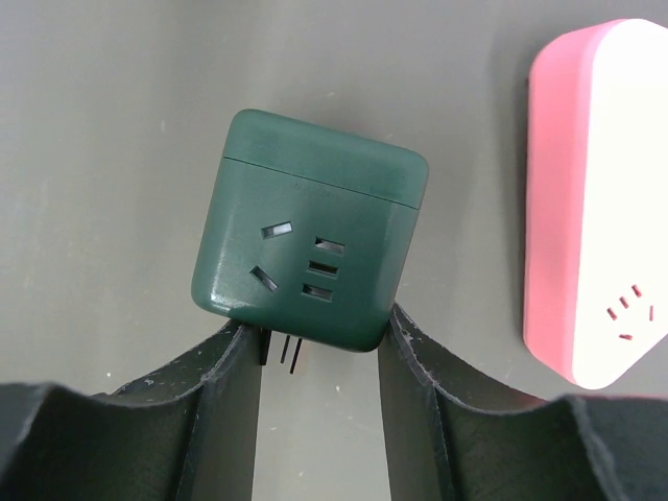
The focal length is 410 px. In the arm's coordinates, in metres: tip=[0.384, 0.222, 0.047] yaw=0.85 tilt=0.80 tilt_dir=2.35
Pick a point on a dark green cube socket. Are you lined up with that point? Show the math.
Dark green cube socket: pixel (310, 240)
Spot straight below the gripper: (323, 309)
Offset right in the image ≈ -0.006 m
Offset up in the image ≈ 0.027 m
Image right, in the arm's axes = (cos(yaw), sin(yaw)) = (cos(0.85), sin(0.85)) = (0.660, 0.751)
Image up, in the arm's axes = (-sin(yaw), cos(yaw)) = (-0.751, 0.660)
Move = offset right × image right + offset up × image up = -0.006 × (0.660, 0.751) + 0.027 × (-0.751, 0.660) = (-0.024, 0.013) m
Goal = tip + move = (0.384, 0.222) + (-0.024, 0.013) = (0.360, 0.235) m
Distance to move = √((-0.024)² + 0.013²) = 0.027 m
Lined up (within 0.02 m)? 0.027 ≥ 0.02, so no
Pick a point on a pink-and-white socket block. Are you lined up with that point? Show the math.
Pink-and-white socket block: pixel (595, 204)
Spot straight below the gripper: (323, 309)
Offset right in the image ≈ 0.094 m
Offset up in the image ≈ 0.039 m
Image right, in the arm's axes = (cos(yaw), sin(yaw)) = (cos(0.85), sin(0.85)) = (0.660, 0.751)
Image up, in the arm's axes = (-sin(yaw), cos(yaw)) = (-0.751, 0.660)
Move = offset right × image right + offset up × image up = 0.094 × (0.660, 0.751) + 0.039 × (-0.751, 0.660) = (0.033, 0.096) m
Goal = tip + move = (0.384, 0.222) + (0.033, 0.096) = (0.417, 0.318) m
Distance to move = √(0.033² + 0.096²) = 0.102 m
Lined up (within 0.02 m)? 0.102 ≥ 0.02, so no
